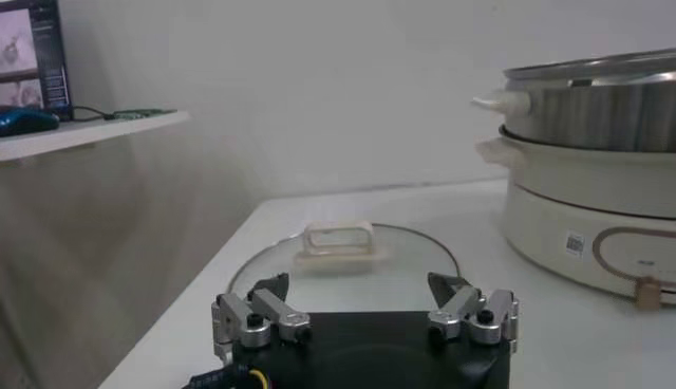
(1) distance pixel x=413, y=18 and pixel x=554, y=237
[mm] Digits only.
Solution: 475
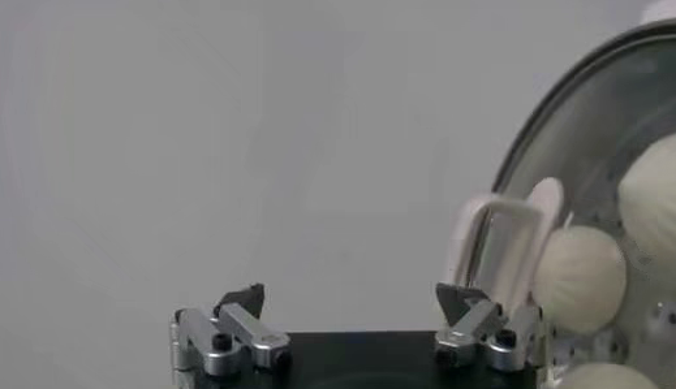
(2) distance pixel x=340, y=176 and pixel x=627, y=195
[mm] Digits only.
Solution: 355
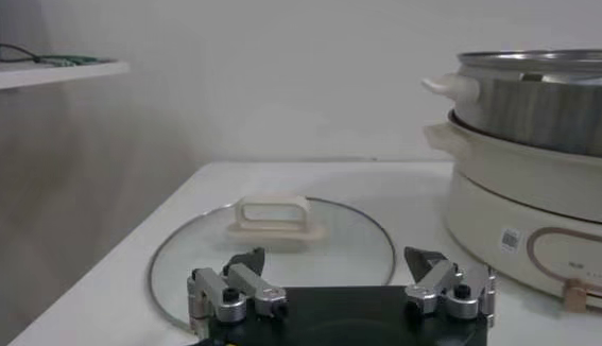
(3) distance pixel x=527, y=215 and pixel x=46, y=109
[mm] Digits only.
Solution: 912
